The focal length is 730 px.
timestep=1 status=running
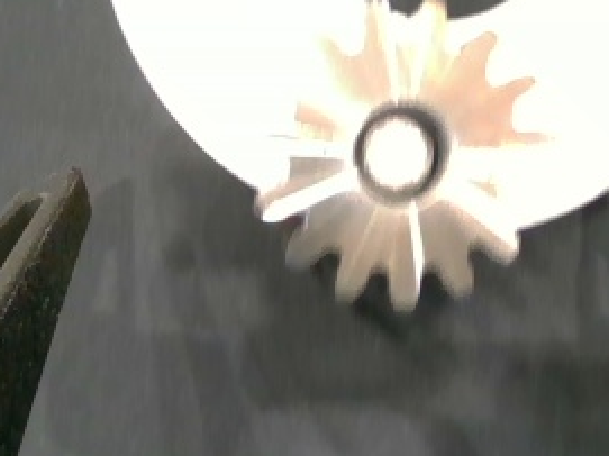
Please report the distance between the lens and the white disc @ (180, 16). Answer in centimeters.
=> About 14.9cm
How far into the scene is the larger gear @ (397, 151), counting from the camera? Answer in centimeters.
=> About 11.0cm
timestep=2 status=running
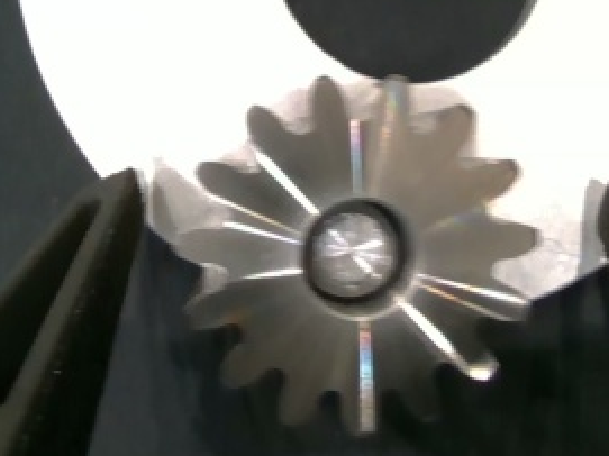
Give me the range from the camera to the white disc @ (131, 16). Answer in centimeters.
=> About 12.6cm
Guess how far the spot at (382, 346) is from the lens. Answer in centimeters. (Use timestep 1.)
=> About 16.4cm
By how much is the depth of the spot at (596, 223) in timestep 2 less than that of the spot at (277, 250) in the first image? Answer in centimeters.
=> 3.0cm
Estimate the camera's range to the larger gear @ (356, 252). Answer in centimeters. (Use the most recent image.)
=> About 10.9cm
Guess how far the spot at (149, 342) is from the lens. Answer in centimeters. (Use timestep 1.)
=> About 16.2cm
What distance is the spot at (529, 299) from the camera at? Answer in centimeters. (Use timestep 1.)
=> About 16.4cm
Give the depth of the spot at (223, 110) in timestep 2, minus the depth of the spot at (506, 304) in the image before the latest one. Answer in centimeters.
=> -3.8cm
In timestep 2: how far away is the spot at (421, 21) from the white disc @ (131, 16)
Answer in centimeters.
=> About 5.4cm
